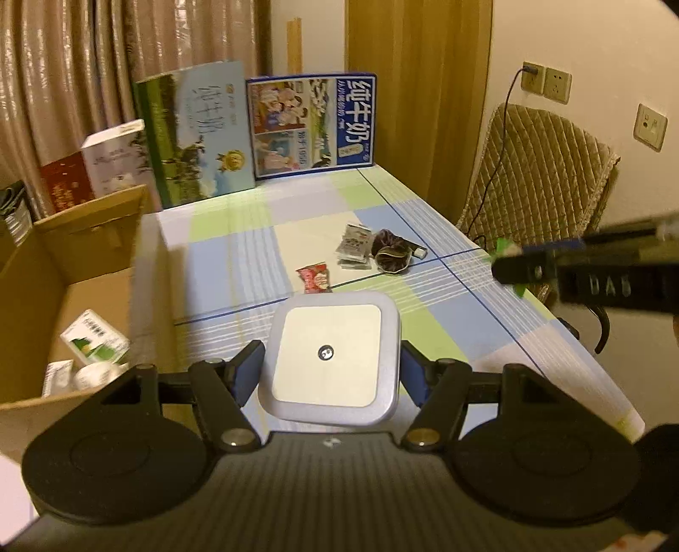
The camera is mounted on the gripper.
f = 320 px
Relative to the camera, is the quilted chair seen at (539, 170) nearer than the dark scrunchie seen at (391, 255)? No
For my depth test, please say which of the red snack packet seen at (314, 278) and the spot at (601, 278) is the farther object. The red snack packet seen at (314, 278)
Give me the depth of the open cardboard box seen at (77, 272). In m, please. About 0.398 meters
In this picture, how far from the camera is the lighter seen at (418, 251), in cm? About 46.5 centimeters
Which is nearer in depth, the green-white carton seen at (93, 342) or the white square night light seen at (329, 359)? The white square night light
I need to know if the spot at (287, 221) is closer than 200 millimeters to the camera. No
